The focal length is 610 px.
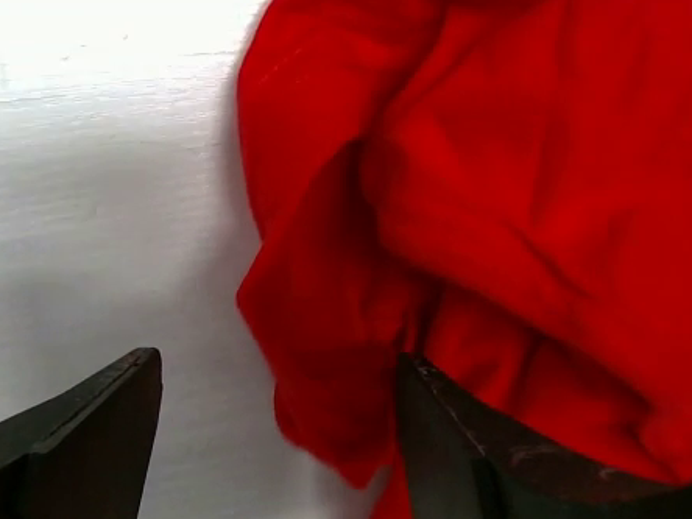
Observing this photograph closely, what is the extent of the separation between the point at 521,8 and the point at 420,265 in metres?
0.055

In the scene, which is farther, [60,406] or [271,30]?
[271,30]

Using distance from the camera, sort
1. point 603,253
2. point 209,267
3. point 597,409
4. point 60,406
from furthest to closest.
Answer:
point 209,267, point 597,409, point 603,253, point 60,406

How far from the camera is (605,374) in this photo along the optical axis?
0.476 feet

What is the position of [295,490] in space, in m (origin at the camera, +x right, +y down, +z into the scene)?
(-0.017, 0.077, 0.199)

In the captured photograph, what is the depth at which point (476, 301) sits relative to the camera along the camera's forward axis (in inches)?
5.88

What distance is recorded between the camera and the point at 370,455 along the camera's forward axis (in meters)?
0.159

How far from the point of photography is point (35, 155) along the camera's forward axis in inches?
5.74

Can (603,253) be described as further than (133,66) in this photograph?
No

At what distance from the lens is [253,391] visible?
0.603 feet

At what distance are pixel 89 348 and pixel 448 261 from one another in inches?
4.02

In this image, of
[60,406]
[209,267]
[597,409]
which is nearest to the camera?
[60,406]

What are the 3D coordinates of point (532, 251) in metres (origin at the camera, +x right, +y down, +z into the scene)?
(0.036, -0.001, 0.124)

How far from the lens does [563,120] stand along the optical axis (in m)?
0.125

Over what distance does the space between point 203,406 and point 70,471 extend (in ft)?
0.302

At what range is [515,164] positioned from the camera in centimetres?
12.6

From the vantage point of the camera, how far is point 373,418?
0.156 m

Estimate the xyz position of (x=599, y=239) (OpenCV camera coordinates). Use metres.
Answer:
(0.051, -0.004, 0.127)

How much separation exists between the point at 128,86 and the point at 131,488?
0.095 m

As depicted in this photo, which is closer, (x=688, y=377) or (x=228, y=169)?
(x=688, y=377)

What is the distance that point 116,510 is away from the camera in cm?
10.9

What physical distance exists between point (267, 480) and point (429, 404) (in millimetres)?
105

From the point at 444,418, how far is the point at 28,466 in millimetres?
62
